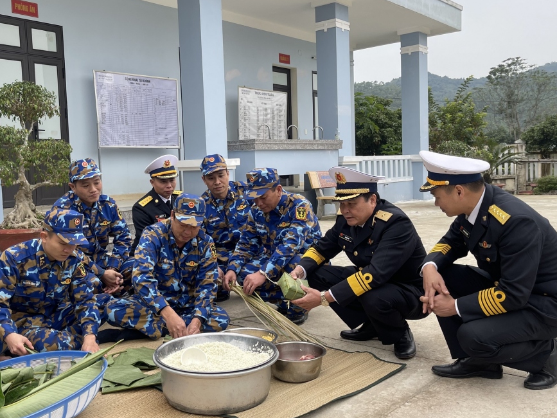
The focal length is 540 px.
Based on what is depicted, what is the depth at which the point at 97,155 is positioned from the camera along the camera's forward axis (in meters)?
8.24

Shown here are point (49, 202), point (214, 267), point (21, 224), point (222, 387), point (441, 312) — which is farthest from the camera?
point (49, 202)

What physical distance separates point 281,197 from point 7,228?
9.61ft

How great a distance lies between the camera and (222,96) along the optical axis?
7.65m

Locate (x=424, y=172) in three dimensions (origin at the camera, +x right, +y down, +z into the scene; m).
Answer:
(3.37, -0.85, 12.92)

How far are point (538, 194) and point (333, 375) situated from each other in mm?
14599

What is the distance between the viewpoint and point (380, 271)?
9.99 feet

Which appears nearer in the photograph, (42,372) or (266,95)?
(42,372)

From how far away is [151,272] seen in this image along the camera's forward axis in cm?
317

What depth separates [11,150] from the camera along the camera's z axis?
200 inches

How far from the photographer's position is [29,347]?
8.66ft

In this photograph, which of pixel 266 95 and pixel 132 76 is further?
pixel 266 95

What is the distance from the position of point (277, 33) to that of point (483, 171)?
9.61m

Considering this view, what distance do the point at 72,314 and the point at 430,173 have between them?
2.11 meters

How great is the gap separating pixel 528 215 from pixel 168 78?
24.9 ft

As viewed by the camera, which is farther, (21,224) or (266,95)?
(266,95)

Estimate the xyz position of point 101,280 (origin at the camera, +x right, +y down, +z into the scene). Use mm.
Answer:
(-1233, 499, 3709)

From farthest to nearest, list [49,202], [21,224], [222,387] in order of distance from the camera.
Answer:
1. [49,202]
2. [21,224]
3. [222,387]

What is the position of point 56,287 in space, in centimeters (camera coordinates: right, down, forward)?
(-122, 43, 292)

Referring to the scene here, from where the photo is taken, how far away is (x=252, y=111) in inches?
426

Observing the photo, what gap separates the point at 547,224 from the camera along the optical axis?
2.62m

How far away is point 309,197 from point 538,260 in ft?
24.2

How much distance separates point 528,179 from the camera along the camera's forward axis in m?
17.3
